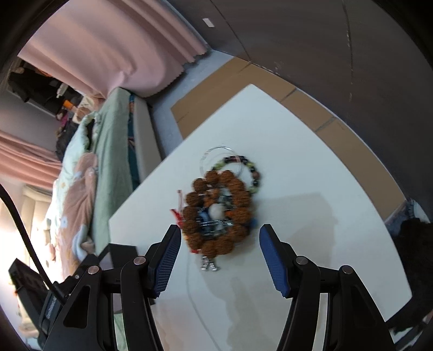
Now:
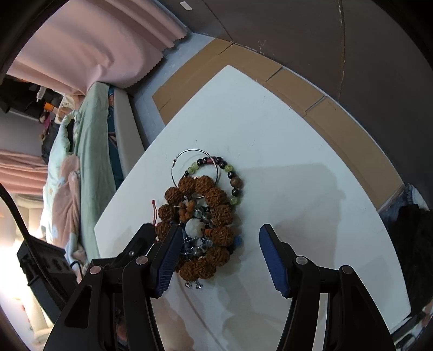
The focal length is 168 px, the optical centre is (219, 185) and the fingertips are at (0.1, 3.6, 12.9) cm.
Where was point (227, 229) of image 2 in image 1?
[246, 210]
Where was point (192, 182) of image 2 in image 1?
[217, 175]
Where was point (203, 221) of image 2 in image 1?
[226, 205]
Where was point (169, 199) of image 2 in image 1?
[196, 187]
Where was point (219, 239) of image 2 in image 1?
[239, 216]
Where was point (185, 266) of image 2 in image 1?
[206, 244]
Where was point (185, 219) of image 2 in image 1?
[208, 204]
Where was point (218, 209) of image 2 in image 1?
[238, 193]
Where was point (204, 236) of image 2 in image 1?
[225, 217]
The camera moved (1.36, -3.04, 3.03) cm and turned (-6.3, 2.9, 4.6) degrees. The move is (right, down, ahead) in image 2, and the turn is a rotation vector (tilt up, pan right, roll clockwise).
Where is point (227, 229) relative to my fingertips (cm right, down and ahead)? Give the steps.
In image 1: (246, 210)
Lens distortion: small
Without the rotation = (246, 210) rotated by (6.3, -2.9, -4.6) degrees = (238, 189)
Parallax in y = 189 - 229 = -40 px
Pixels from centre = 189 - 185 = 4 px
Depth = (focal length * move down - pixels from centre * move ahead) / parallax = (168 * (-3.04) - 4 * 3.03) / (-40) = (-510.72 - 12.12) / (-40) = -522.84 / (-40) = 13.1 cm
Right of the camera = (x - centre x) * depth / focal length = (227 - 219) * 13.1 / 168 = 0.6 cm
Down from the camera = (y - centre y) * depth / focal length = (229 - 185) * 13.1 / 168 = 3.4 cm
From the fingertips = (right, down, depth) - fingertips = (0.6, 3.4, 13.1) - (0.1, 3.6, 12.9) = (0.5, -0.2, 0.2) cm
If I closed now, would that point be between the fingertips? yes
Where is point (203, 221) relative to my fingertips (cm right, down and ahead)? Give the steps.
In image 1: (226, 205)
Lens distortion: small
Without the rotation = (226, 205) rotated by (6.3, -2.9, -4.6) degrees = (218, 186)
Parallax in y = 186 - 221 = -35 px
Pixels from centre = 186 - 185 = 1 px
Depth = (focal length * move down - pixels from centre * move ahead) / parallax = (168 * (-3.04) - 1 * 3.03) / (-35) = (-510.72 - 3.03) / (-35) = -513.75 / (-35) = 14.7 cm
Right of the camera = (x - centre x) * depth / focal length = (203 - 219) * 14.7 / 168 = -1.4 cm
Down from the camera = (y - centre y) * depth / focal length = (221 - 185) * 14.7 / 168 = 3.1 cm
From the fingertips = (right, down, depth) - fingertips = (-1.4, 3.1, 14.7) - (0.1, 3.6, 12.9) = (-1.5, -0.5, 1.8) cm
If I closed now, would that point be between the fingertips? no
